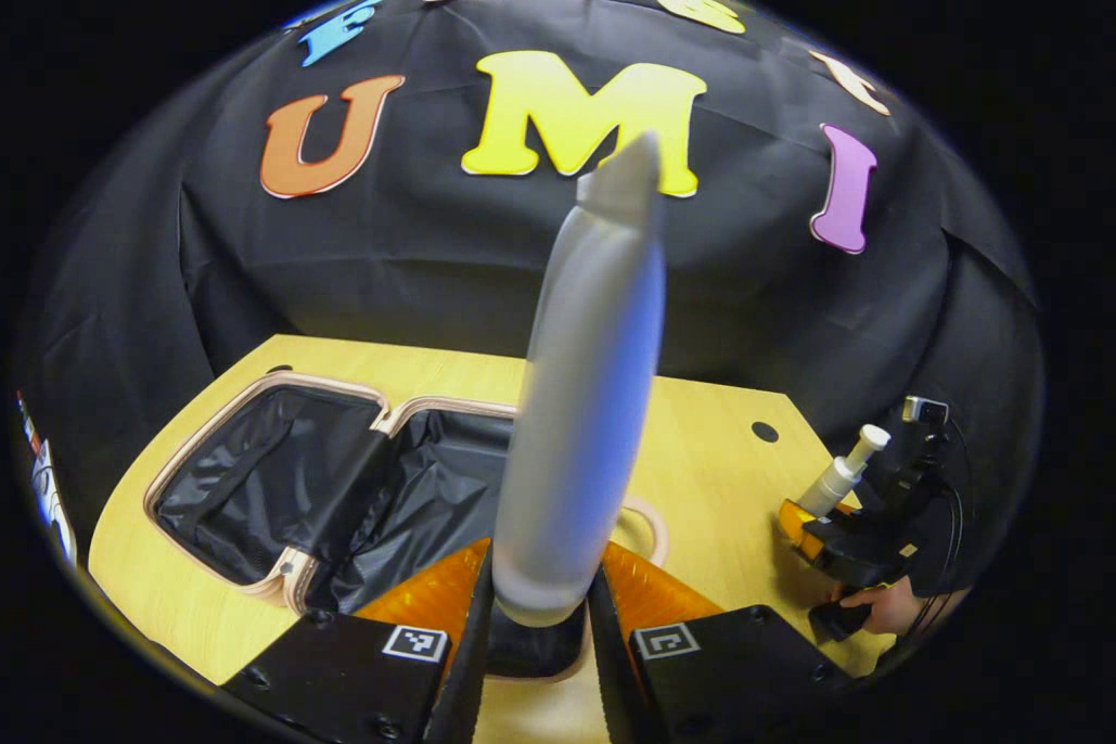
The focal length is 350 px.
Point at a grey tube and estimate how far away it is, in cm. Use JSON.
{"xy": [584, 402], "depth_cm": 8.0}
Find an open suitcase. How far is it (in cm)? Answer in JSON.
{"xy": [330, 487], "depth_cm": 25.7}
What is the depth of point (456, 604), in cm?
8.6
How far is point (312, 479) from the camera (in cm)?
27.8
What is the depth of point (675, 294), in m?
0.513
